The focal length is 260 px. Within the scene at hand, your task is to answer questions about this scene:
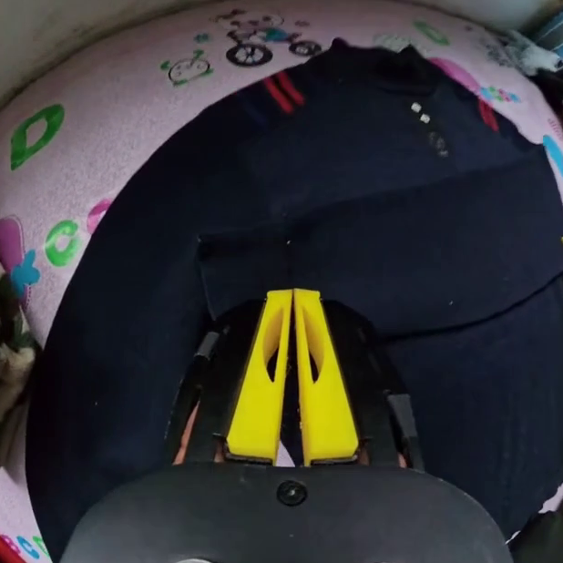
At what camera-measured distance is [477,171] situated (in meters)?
0.311

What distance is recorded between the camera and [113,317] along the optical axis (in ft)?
0.720

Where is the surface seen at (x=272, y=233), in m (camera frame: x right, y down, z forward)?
(-0.009, -0.047, 0.251)

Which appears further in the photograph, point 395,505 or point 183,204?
point 183,204

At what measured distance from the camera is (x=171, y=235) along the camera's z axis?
0.239 meters

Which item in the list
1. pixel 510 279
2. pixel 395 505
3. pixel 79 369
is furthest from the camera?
pixel 510 279

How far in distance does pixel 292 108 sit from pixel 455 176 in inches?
9.60

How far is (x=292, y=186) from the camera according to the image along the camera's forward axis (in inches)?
10.34

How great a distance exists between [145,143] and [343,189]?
0.240 meters

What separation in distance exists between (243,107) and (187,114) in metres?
0.071

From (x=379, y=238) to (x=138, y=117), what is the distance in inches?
13.10

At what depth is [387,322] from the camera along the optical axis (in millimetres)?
252

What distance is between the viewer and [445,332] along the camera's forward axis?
26.0 cm

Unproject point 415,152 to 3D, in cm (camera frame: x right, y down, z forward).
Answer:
(18.1, -17.8, 29.8)

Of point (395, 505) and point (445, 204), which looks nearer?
point (395, 505)

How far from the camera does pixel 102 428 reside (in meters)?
0.196

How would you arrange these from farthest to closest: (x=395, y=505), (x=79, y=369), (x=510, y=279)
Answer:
(x=510, y=279) > (x=79, y=369) > (x=395, y=505)

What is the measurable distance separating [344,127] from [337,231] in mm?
148

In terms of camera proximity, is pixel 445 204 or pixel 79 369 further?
pixel 445 204

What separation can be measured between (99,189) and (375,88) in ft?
1.304

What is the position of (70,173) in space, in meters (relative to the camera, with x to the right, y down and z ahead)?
(-0.263, -0.140, 0.241)

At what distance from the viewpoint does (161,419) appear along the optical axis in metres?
0.205

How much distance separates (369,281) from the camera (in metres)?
0.256
